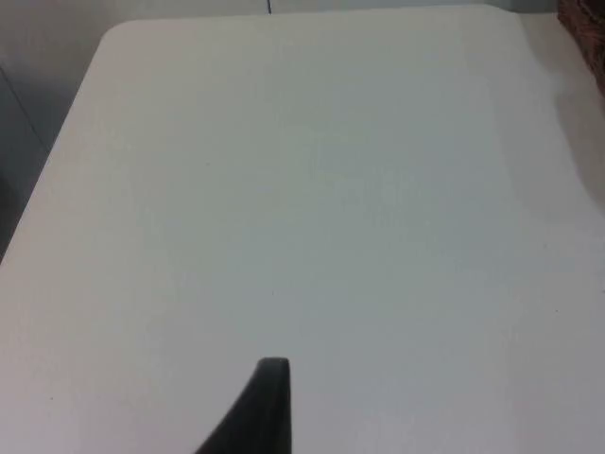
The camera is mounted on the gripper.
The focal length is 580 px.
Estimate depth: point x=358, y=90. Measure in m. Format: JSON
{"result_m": 0.640}

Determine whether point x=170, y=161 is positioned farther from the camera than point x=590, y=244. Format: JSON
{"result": true}

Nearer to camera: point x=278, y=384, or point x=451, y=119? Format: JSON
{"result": "point x=278, y=384"}

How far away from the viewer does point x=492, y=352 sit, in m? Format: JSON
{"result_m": 0.429}

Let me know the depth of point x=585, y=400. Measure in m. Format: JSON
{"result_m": 0.402}

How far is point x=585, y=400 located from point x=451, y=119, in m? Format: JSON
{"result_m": 0.308}

